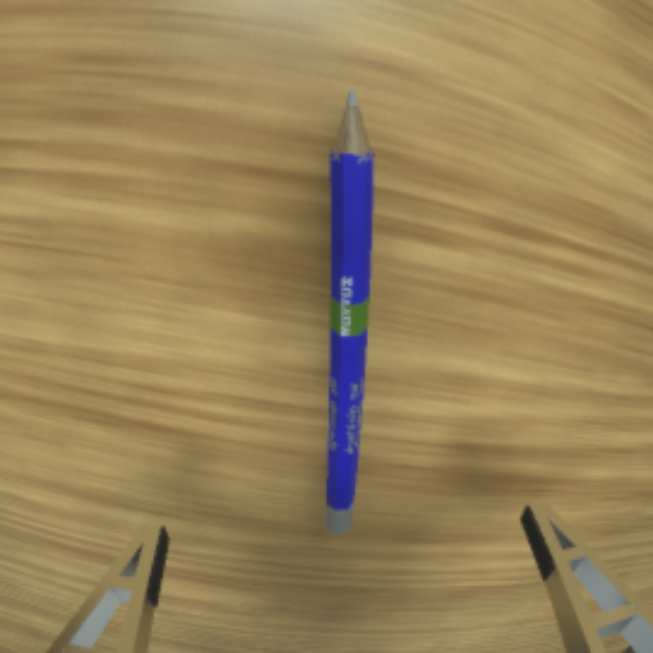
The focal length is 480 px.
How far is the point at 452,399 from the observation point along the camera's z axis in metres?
0.152

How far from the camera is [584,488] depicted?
18.5 centimetres

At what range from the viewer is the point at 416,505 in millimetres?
179

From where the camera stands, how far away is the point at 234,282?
0.417 feet

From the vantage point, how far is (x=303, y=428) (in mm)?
155

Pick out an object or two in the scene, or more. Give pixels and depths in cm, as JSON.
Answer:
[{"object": "pencil", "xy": [349, 308], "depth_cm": 12.2}]

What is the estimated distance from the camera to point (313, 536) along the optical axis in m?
0.186

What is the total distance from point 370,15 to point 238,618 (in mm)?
273

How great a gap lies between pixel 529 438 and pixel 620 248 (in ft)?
0.250

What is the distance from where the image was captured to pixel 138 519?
0.583 ft

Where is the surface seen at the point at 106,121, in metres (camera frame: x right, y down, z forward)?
(-0.054, -0.052, 0.102)

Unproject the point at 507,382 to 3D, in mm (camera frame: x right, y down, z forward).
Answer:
(60, 19, 150)

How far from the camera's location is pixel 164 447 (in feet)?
0.514
